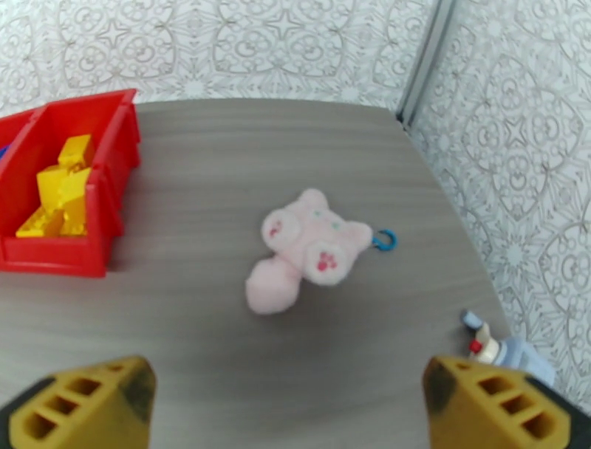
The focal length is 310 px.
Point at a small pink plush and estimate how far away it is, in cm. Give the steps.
Location: (317, 247)
Opposite edges: (255, 312), (332, 212)
Apparent size = √((332 − 255)² + (312 − 212)²) = 126 px
Actual size ≈ 9.3 cm
Depth = focal length × actual size ÷ apparent size = 310 × 9.3 ÷ 126 = 22.9 cm
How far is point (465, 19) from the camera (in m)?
0.314
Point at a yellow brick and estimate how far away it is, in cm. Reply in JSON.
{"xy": [77, 155], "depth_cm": 24.4}
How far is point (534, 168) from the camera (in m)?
0.265
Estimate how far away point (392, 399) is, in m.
0.185
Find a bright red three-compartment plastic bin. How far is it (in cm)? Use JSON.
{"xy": [48, 128], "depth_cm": 22.8}
